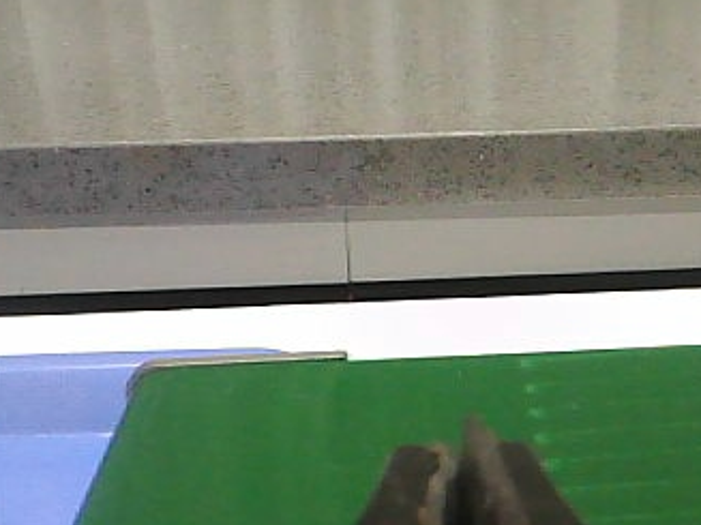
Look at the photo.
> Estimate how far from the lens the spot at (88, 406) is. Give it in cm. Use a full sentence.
In this image, the depth of the spot at (88, 406) is roughly 46.6 cm.
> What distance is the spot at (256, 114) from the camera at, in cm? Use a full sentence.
The depth of the spot at (256, 114) is 57.1 cm.
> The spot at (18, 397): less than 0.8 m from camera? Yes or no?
Yes
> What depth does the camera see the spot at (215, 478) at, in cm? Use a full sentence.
The depth of the spot at (215, 478) is 32.7 cm.
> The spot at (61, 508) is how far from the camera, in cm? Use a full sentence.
The distance from the camera to the spot at (61, 508) is 42.3 cm.
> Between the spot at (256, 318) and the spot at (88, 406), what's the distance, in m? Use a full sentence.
Measured in 3D, the distance from the spot at (256, 318) to the spot at (88, 406) is 0.117 m.
